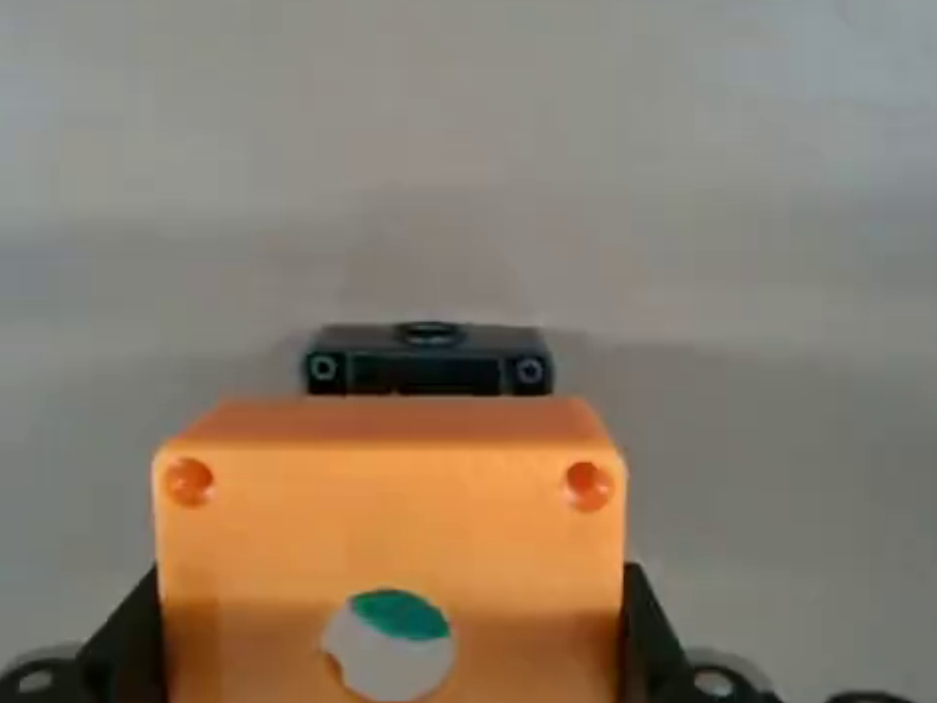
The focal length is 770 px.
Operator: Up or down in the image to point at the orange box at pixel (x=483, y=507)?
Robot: Up
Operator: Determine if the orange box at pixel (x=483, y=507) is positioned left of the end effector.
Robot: No
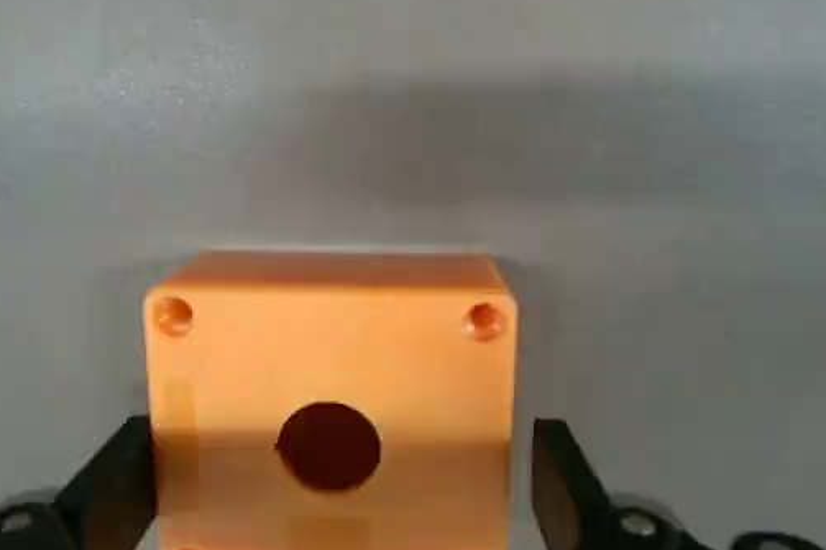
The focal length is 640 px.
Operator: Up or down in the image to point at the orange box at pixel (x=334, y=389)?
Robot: Up
